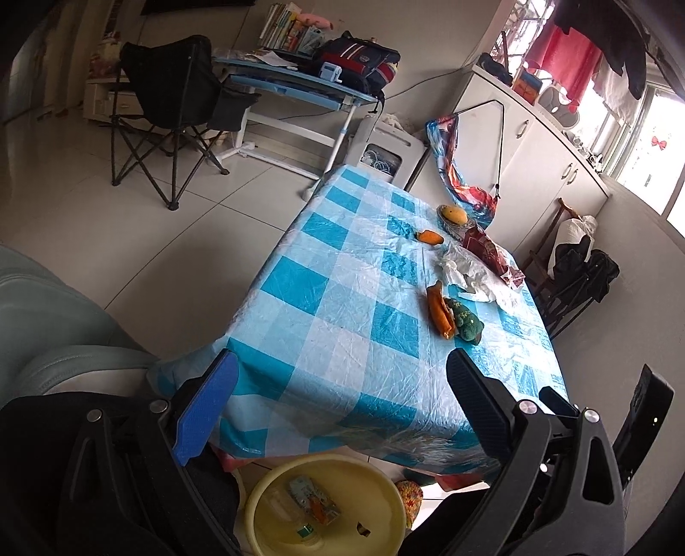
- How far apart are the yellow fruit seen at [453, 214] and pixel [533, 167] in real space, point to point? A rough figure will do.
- 105 centimeters
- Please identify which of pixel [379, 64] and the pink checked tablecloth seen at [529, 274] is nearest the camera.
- not visible
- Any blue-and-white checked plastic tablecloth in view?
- yes
